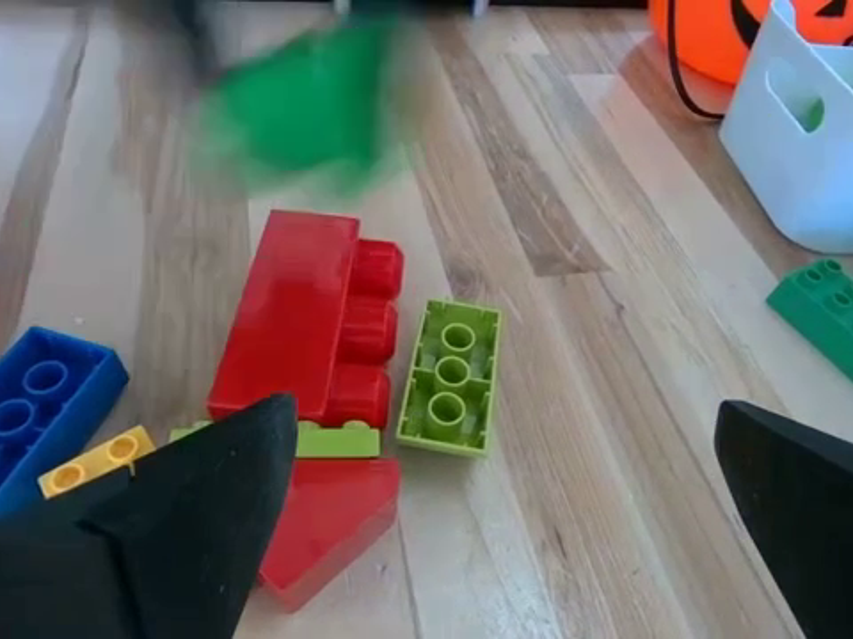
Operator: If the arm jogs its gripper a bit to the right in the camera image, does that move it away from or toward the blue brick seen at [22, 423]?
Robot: Away from.
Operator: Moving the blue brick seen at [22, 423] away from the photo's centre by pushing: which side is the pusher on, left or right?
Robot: Right.
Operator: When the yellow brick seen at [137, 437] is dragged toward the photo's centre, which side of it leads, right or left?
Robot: Right.
